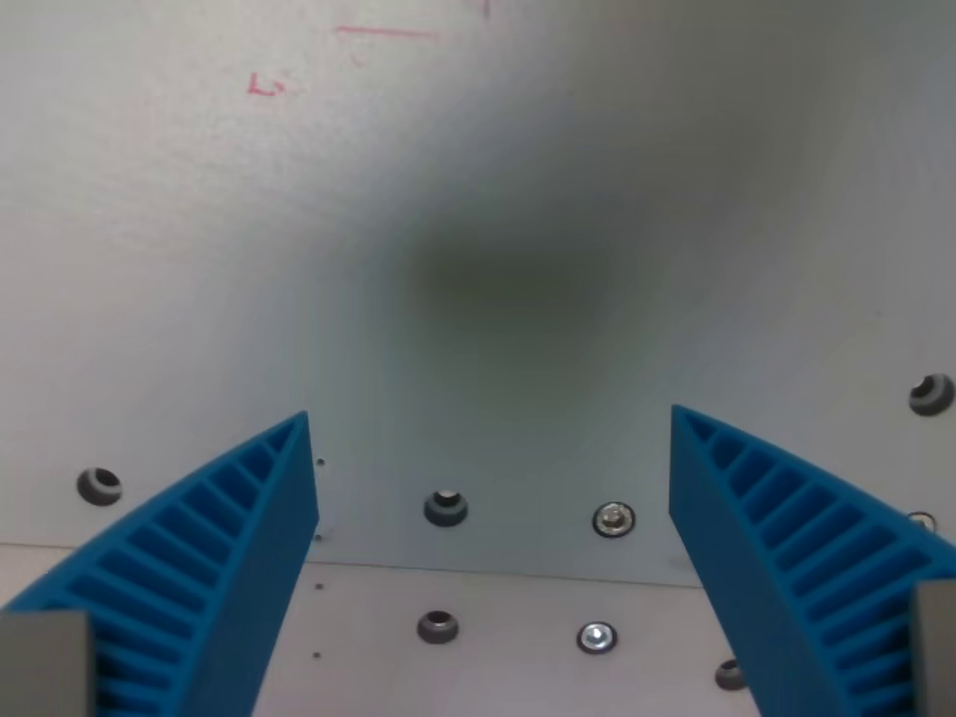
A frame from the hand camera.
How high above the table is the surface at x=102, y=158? Around 0.000 m.
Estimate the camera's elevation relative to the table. Around 0.326 m.
